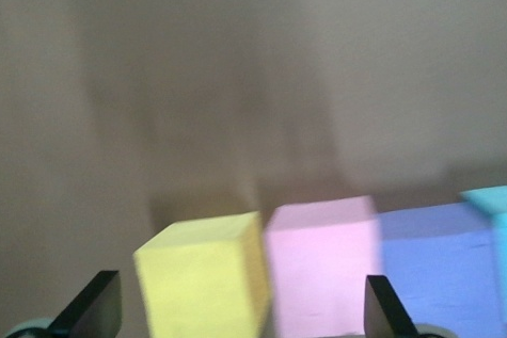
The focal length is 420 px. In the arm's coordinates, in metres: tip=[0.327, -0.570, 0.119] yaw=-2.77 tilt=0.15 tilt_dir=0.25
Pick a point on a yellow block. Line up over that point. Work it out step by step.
Yellow block: at (204, 278)
Going straight down, the gripper lands at: (269, 243)
Error right in the picture ~ -0.035 m
Error up in the picture ~ -0.019 m
Picture right, in the arm's axes = (cos(yaw), sin(yaw)) = (cos(-2.77), sin(-2.77)) = (-0.932, -0.363)
Picture up, in the arm's axes = (-sin(yaw), cos(yaw)) = (0.363, -0.932)
Move = error right * picture right + error up * picture up = -0.035 * (-0.932, -0.363) + (-0.019) * (0.363, -0.932) = (0.026, 0.030) m
Goal = tip + move = (0.327, -0.570) + (0.026, 0.030) = (0.353, -0.540) m
Distance to move = sqrt(0.026**2 + 0.030**2) = 0.040 m
Lined up already (within 0.02 m)? 0.040 >= 0.02, so no
